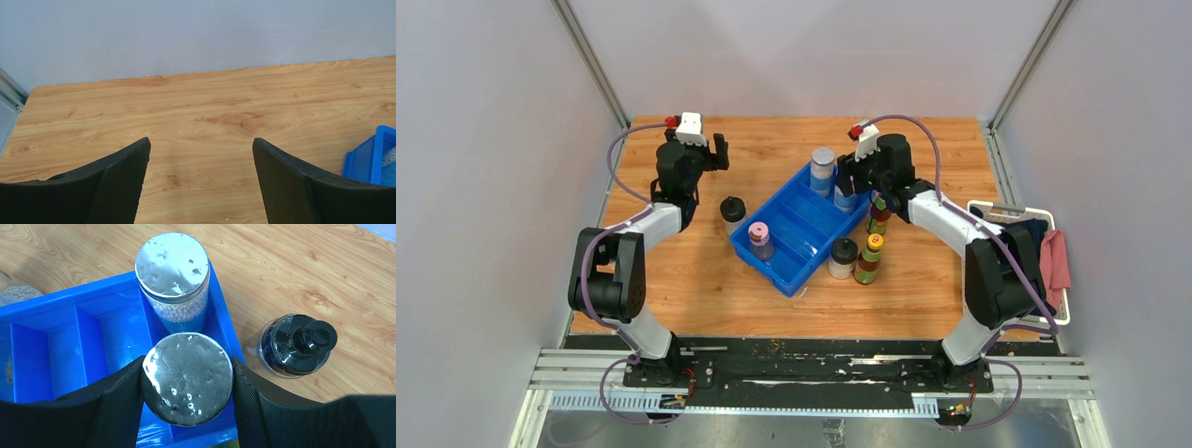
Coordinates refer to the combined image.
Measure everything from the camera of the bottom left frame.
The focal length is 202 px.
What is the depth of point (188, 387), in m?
0.12
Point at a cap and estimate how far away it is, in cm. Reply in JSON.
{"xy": [317, 336], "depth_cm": 14.7}
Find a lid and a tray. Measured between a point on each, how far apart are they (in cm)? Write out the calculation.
Lid: pixel (187, 377), depth ≈ 11.9 cm
Tray: pixel (60, 359), depth ≈ 29.3 cm
Gap in the image plane ≈ 19.4 cm
Depth gap = 29.3 − 11.9 = 17.4 cm
Distance = √(gap in the image plane² + depth gap²) = √(19.4² + 17.4²) = 26.1 cm
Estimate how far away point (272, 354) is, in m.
0.18
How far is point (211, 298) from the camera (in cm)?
22.1
